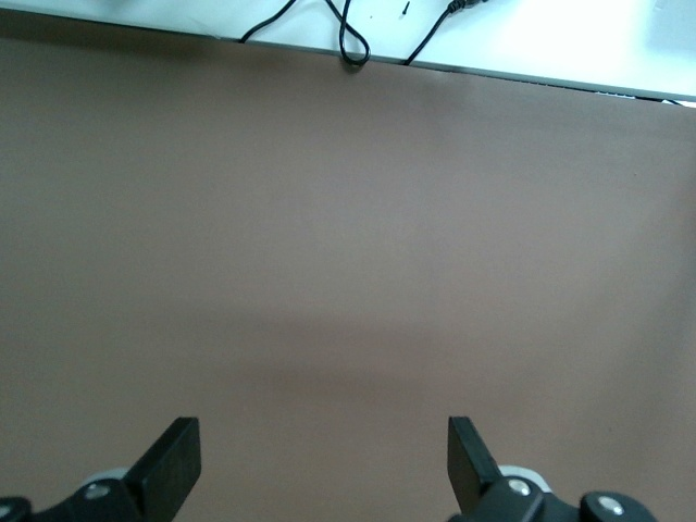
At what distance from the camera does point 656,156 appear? 22.2 inches.
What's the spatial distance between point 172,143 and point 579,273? 22.6 inches.
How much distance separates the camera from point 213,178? 22.0 inches.
